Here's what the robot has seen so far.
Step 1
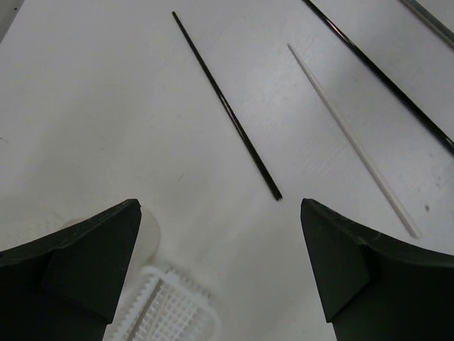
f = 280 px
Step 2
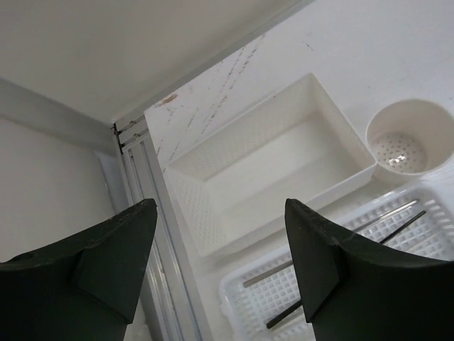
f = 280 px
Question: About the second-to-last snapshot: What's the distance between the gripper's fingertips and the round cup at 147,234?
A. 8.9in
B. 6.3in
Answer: B

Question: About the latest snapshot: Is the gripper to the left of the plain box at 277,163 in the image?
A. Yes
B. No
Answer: A

